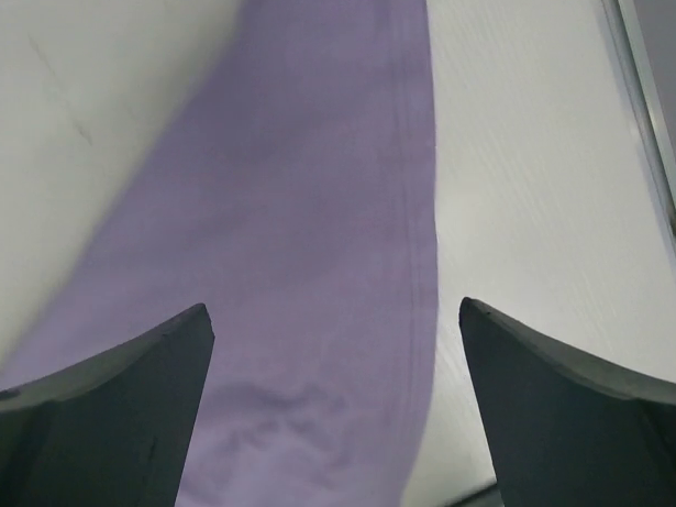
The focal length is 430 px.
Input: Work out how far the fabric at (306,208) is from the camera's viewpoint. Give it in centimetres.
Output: 27.7 cm, roughly.
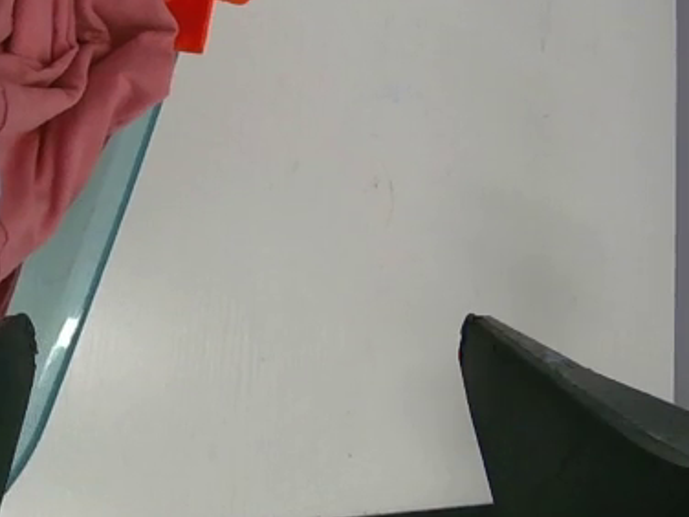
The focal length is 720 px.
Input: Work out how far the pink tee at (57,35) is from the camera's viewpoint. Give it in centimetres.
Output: 25.7 cm, roughly.
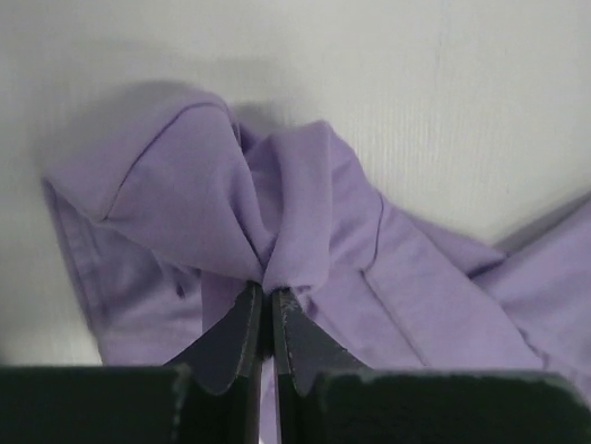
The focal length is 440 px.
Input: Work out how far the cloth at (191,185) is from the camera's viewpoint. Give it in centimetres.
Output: 16.7 cm, roughly.
